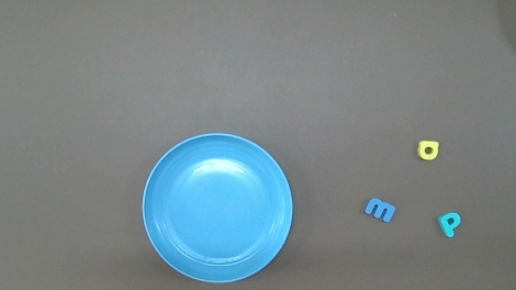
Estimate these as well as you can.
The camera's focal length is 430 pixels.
the blue plate @ <219, 201> width (centimeters): 19
viewer distance to the blue plate @ <219, 201> (centimeters): 58
